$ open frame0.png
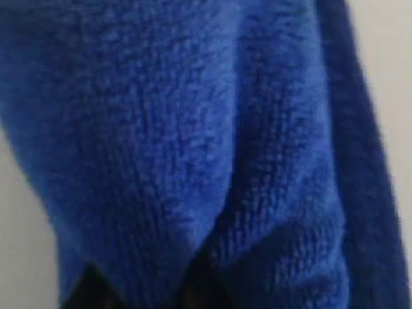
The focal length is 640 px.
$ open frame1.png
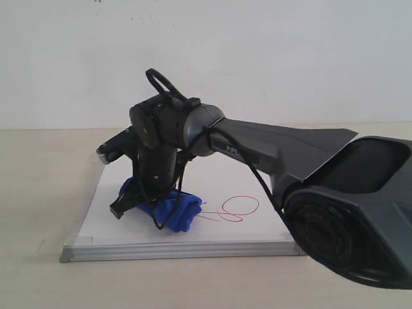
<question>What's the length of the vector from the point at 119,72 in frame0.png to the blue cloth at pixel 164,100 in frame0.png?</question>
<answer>0.008 m</answer>
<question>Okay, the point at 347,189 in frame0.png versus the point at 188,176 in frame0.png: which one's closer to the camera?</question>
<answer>the point at 188,176 in frame0.png</answer>
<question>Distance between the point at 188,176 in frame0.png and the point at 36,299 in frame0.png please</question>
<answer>0.056 m</answer>
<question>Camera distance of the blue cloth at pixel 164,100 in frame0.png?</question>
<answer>0.096 m</answer>
